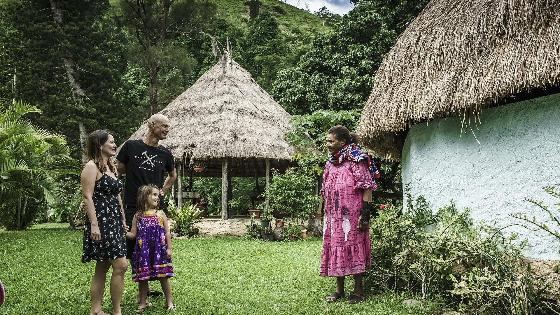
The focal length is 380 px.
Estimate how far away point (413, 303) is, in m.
3.418
